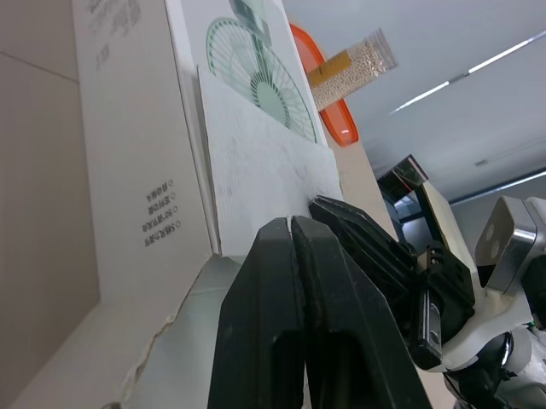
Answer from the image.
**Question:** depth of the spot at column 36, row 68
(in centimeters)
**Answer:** Estimated at 19.4 cm.

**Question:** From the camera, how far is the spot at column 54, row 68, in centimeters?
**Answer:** 20.3 cm.

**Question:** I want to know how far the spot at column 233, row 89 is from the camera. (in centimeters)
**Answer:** The depth is 18.0 cm.

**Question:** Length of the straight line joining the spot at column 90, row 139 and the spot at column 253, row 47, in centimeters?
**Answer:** Straight line: 11.5 cm.

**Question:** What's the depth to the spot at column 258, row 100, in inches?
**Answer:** It's about 7.9 in away.

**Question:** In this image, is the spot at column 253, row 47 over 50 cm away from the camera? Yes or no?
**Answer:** no

